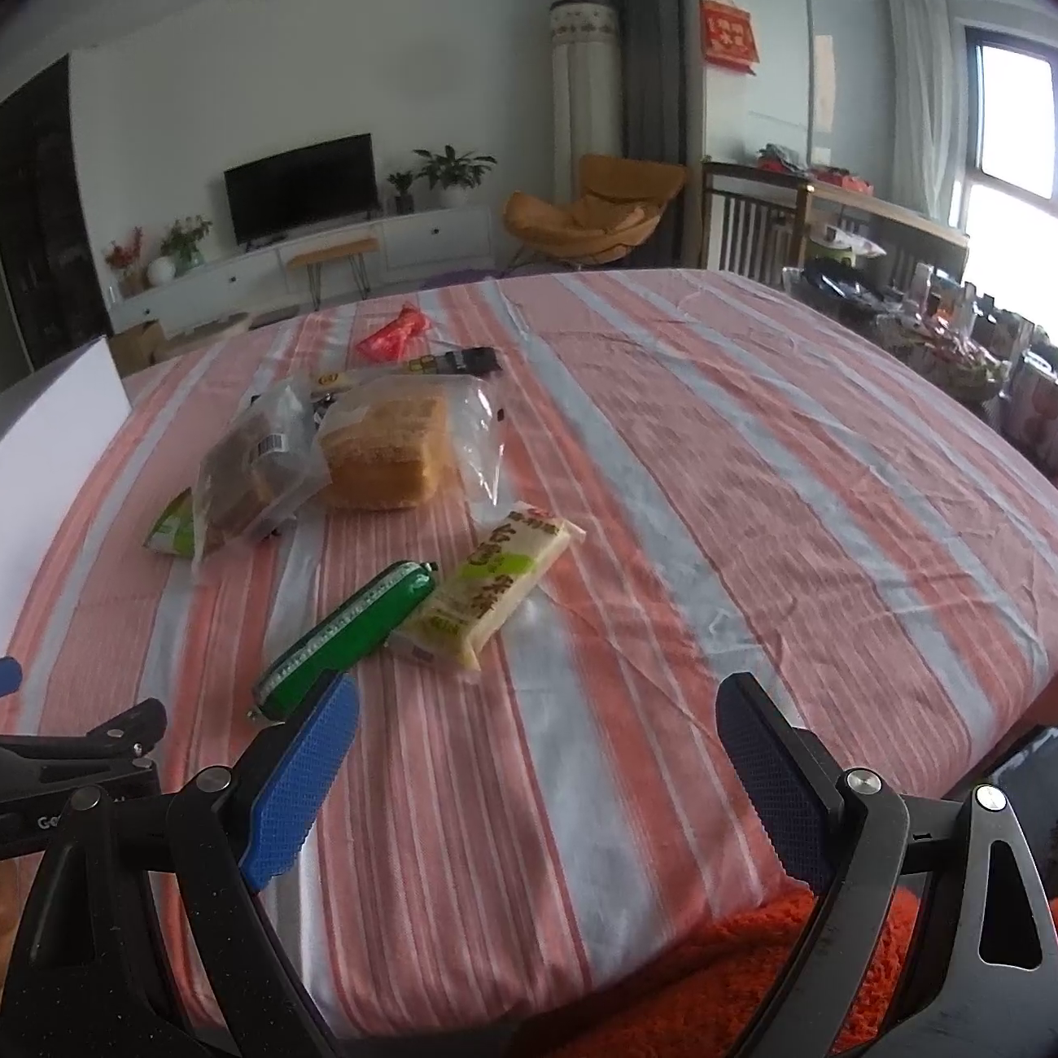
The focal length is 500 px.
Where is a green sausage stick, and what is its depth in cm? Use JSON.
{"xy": [348, 635], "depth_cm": 19.2}
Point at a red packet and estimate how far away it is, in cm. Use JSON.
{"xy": [395, 336], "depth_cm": 42.6}
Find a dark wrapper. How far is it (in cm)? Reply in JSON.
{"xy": [458, 360], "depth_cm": 39.7}
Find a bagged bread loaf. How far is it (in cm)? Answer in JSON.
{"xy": [393, 452], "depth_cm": 24.7}
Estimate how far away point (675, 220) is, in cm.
217.8
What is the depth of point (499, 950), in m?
0.120
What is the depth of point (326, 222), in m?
2.254
